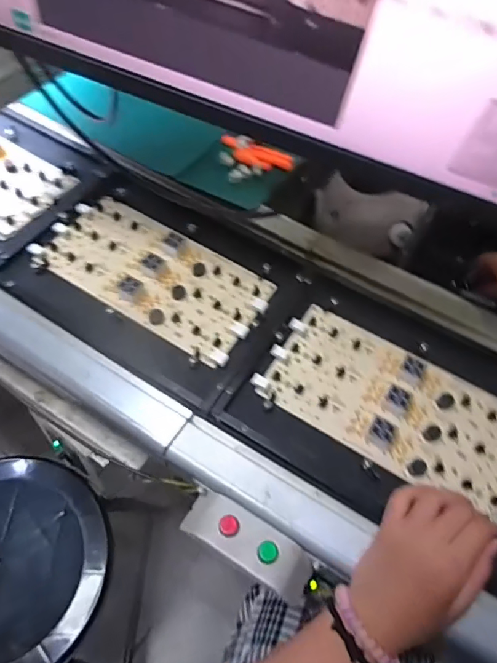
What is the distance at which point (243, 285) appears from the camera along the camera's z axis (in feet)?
1.826

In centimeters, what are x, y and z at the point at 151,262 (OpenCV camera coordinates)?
(-11.1, -7.9, 54.3)

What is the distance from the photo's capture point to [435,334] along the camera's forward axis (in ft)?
1.719

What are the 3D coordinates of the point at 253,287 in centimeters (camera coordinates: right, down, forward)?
(0.6, -5.1, 55.4)

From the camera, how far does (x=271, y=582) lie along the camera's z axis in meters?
0.391

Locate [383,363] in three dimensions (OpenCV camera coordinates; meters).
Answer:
(0.146, 0.034, 0.514)

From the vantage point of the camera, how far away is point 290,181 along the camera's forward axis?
2.098 feet

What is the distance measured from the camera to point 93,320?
20.36 inches

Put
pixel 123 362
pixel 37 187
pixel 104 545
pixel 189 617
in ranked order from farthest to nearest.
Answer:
pixel 189 617
pixel 104 545
pixel 37 187
pixel 123 362

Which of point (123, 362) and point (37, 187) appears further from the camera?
point (37, 187)

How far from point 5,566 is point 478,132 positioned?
0.765 meters

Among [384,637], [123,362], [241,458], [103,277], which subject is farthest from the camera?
[103,277]

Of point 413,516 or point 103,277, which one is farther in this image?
point 103,277

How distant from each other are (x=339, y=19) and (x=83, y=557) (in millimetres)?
708

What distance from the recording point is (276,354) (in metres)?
0.506

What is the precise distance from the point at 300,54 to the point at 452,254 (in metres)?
0.430

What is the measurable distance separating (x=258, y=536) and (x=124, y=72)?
0.394m

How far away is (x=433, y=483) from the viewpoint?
44.7 centimetres

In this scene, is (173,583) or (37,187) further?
(173,583)

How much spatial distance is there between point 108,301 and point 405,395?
0.334m

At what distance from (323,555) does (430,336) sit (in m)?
0.258

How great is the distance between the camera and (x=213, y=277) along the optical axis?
0.561 metres

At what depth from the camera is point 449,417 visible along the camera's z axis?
1.583 feet
